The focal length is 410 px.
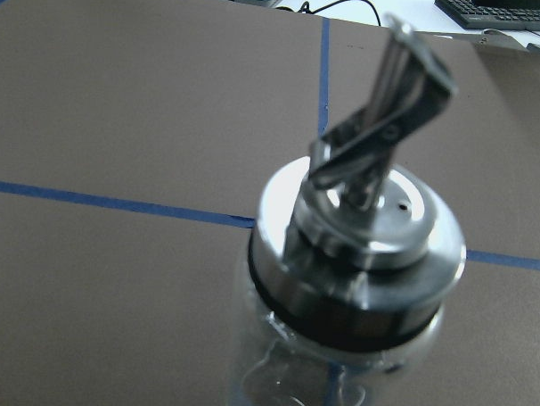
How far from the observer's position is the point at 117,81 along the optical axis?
415mm

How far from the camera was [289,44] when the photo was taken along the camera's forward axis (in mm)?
516

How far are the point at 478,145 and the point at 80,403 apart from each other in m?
0.41

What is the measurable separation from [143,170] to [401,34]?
0.28m

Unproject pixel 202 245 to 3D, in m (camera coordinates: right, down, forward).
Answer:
(-0.047, 0.030, 0.290)

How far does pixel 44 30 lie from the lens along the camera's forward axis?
1.524ft

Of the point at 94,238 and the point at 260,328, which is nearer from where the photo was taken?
the point at 260,328

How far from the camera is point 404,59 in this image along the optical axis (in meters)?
0.09

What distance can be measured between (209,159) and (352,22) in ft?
1.18

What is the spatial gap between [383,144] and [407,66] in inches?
0.68

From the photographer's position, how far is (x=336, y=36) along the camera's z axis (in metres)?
0.55

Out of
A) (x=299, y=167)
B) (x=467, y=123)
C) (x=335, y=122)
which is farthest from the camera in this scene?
(x=467, y=123)

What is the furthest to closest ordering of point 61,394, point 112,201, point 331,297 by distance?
point 112,201 → point 61,394 → point 331,297

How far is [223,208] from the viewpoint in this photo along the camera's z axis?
31.7cm

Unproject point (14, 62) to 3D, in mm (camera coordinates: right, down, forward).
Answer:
(-256, -141, 416)

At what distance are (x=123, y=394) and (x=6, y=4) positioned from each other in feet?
1.63

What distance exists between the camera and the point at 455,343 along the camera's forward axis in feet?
0.86

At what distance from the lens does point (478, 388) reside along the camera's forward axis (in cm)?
24.4

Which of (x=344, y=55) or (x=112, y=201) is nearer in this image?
(x=112, y=201)

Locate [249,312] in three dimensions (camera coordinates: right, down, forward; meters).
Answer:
(-0.006, 0.032, 0.119)

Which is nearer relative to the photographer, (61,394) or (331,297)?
(331,297)

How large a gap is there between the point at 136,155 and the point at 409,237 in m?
0.29

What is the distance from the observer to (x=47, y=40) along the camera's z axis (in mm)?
451
